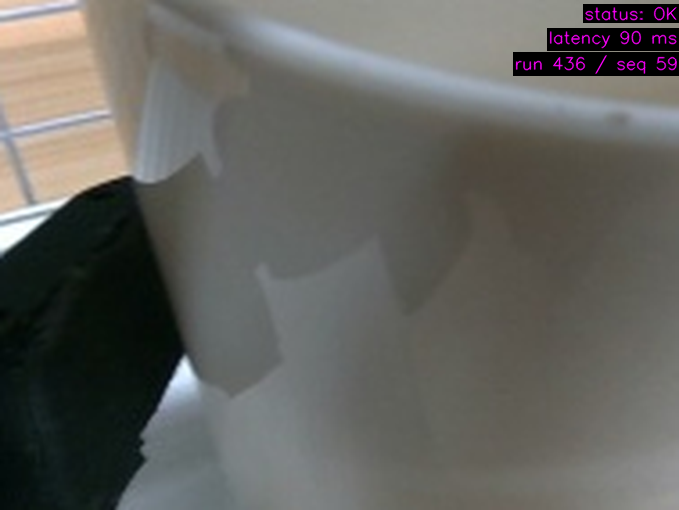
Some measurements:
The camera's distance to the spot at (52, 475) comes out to 7 cm.
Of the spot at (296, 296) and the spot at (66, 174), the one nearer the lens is the spot at (296, 296).
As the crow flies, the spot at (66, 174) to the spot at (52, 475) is 15 cm.
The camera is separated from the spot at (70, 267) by 8 cm.
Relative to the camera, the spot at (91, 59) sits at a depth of 25 cm.
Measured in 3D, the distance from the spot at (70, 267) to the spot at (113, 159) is 14 cm.
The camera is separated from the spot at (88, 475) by 8 cm.
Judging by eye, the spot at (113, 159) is 21 cm from the camera.
